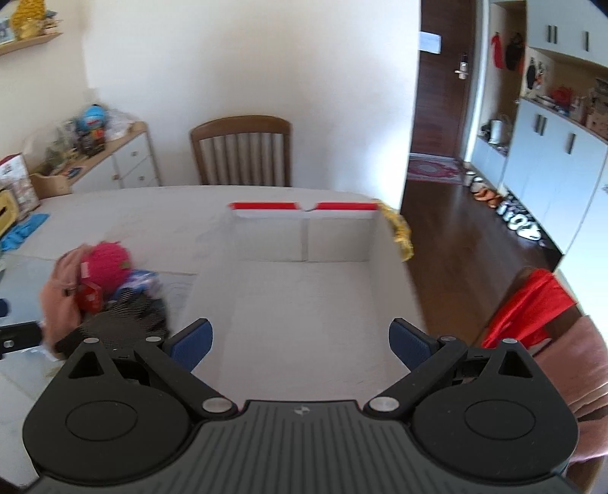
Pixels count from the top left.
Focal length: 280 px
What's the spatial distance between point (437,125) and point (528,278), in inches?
106.4
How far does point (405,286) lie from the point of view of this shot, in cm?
25.9
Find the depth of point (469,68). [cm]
199.9
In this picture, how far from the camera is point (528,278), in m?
0.384
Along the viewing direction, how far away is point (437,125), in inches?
98.1
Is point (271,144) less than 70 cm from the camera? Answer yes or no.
no
